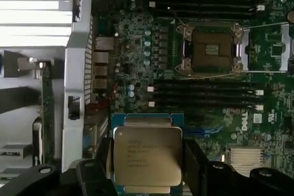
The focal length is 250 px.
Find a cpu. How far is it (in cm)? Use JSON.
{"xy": [148, 156], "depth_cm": 13.7}
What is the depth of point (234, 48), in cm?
35.0
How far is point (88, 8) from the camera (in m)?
0.22
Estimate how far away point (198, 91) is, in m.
0.35
